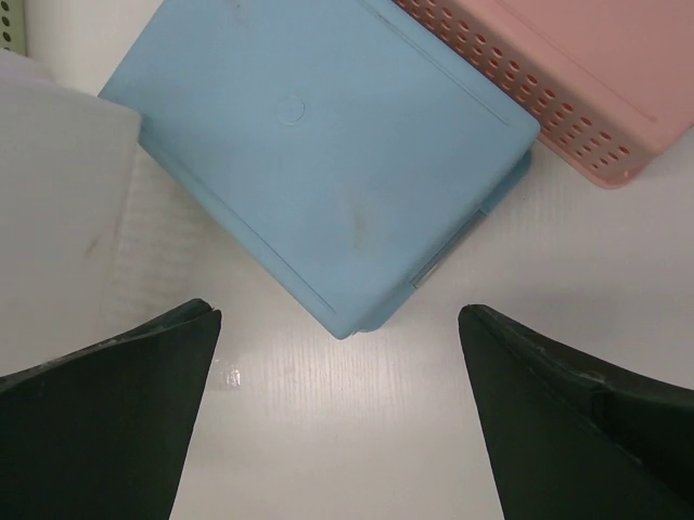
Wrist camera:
If I'm looking through this camera, how far away is point 624,234?
a: 15.1 centimeters
b: 31.7 centimeters
-> b: 31.7 centimeters
If I'm looking through this camera, how far away is point 241,468?
a: 22.2 centimeters
b: 69.4 centimeters
c: 39.3 centimeters
d: 12.6 centimeters
-> c: 39.3 centimeters
If I'm looking through this camera, how far away is point 321,108?
a: 5.8 centimeters
b: 26.9 centimeters
c: 12.5 centimeters
d: 57.9 centimeters
-> b: 26.9 centimeters
If I'm looking through this camera, how far away is point 504,466?
a: 21.4 centimeters
b: 40.3 centimeters
c: 11.3 centimeters
-> c: 11.3 centimeters
If I'm looking through this camera, how far away is point 127,462?
a: 1.8 centimeters
b: 3.1 centimeters
c: 5.3 centimeters
d: 9.1 centimeters
-> d: 9.1 centimeters
If I'm looking through this camera, how far away is point 423,361?
a: 23.0 centimeters
b: 35.4 centimeters
c: 15.0 centimeters
-> b: 35.4 centimeters
